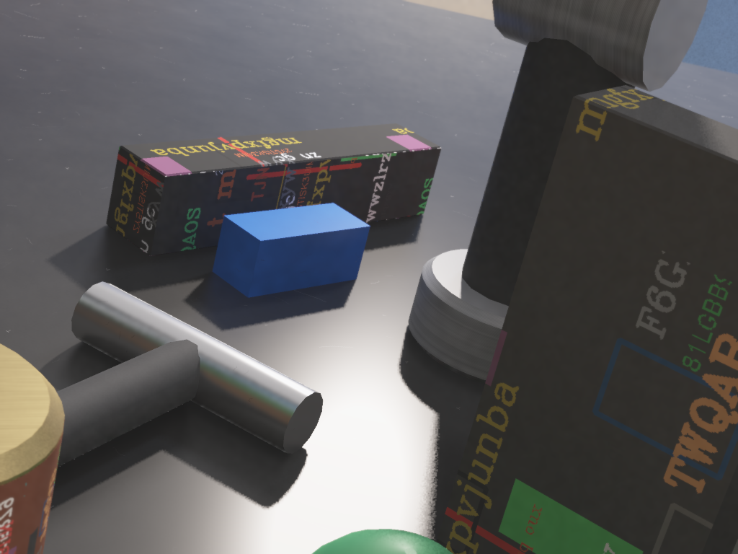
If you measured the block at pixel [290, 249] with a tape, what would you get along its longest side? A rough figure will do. It's about 8 centimetres long.
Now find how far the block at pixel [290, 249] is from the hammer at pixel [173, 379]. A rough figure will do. Close to 15 centimetres.
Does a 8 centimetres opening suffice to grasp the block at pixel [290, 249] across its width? Yes
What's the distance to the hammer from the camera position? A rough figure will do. It's roughly 53 centimetres from the lens.
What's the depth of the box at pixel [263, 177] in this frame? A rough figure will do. The box at pixel [263, 177] sits about 70 centimetres away.
